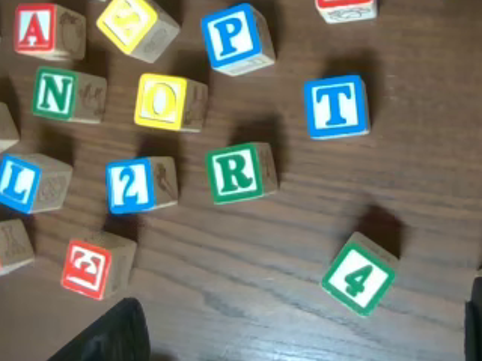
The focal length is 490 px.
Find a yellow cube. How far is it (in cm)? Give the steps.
Location: (172, 95)
Endpoints: (138, 98), (205, 108)
Size in pixels = sqrt((205 - 138)^2 + (108 - 98)^2) = 68 px
True size ≈ 3.9 cm
Distance from the camera = focal length * true size / size in pixels = 490 * 3.9 / 68 = 28.1 cm
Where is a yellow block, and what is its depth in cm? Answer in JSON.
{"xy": [128, 18], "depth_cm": 28.3}
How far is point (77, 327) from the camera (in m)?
0.326
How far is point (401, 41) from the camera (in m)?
0.276
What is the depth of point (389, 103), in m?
0.277
